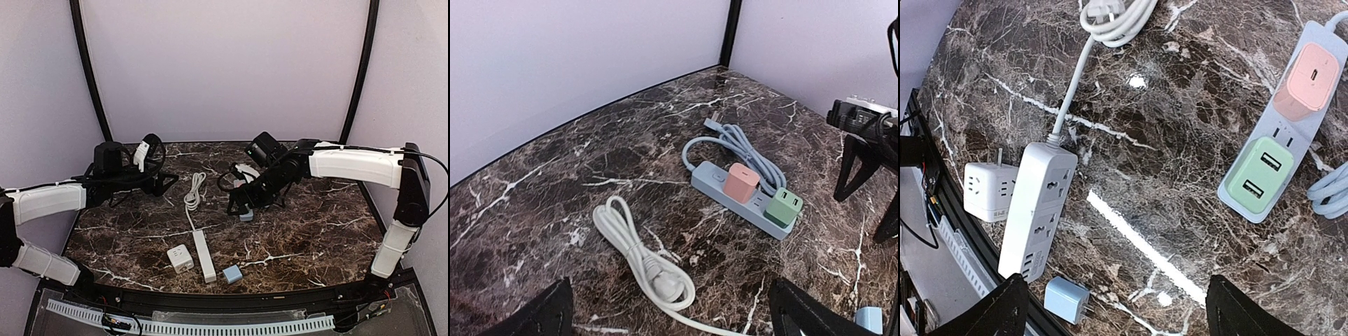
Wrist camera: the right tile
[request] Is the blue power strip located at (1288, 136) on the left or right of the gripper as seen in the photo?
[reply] That's right.
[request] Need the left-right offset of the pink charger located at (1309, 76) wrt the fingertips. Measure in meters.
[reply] From here, 0.11 meters to the right.
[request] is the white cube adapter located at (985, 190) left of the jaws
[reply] yes
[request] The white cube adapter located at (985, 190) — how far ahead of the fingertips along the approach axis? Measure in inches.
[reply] Looks like 5 inches.
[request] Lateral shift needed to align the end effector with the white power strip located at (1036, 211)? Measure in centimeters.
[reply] I'd say 7 centimeters to the left.
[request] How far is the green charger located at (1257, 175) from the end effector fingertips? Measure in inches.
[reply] It measures 4 inches.
